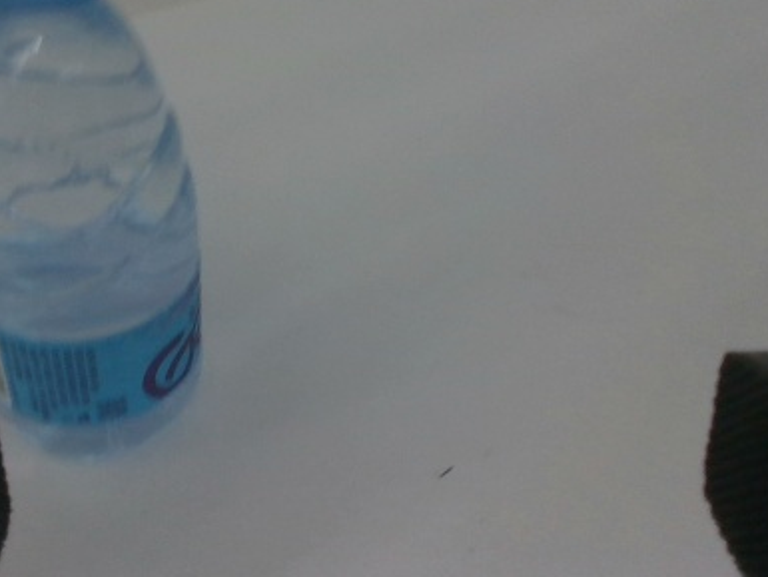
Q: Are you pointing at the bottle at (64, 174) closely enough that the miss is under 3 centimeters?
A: no
